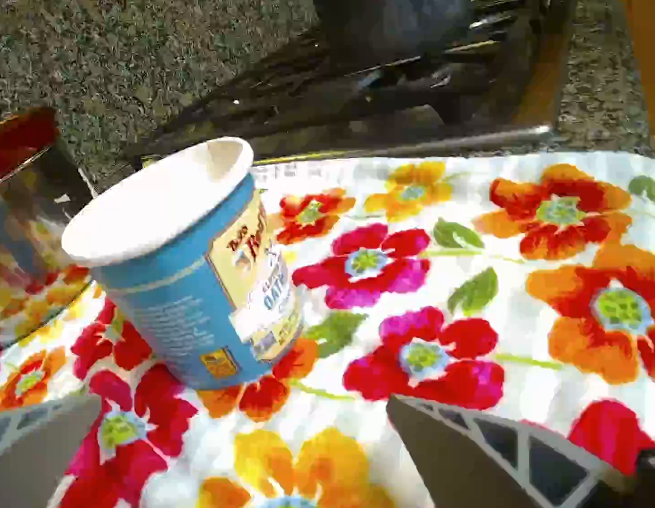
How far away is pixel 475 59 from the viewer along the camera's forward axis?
0.367 meters

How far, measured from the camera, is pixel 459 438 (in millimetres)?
86

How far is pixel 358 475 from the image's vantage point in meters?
0.134

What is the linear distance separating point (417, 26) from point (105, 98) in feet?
1.484

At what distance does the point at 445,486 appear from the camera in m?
0.089

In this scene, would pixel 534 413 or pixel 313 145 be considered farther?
pixel 313 145

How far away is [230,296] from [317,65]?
0.502 metres

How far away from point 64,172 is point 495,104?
0.313 m

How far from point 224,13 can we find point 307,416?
2.758 ft

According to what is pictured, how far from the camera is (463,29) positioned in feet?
1.401

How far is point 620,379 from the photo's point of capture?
137mm

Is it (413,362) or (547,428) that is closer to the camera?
(547,428)

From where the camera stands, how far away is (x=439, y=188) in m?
0.261

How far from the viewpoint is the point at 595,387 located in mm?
137

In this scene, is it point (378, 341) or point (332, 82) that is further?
point (332, 82)

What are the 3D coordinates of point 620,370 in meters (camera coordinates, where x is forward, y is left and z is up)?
(0.139, -0.094, -0.036)

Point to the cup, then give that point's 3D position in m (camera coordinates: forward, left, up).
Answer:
(196, 270), at (0.148, 0.044, -0.005)

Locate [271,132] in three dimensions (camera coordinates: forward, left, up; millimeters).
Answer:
(442, 52, 123)
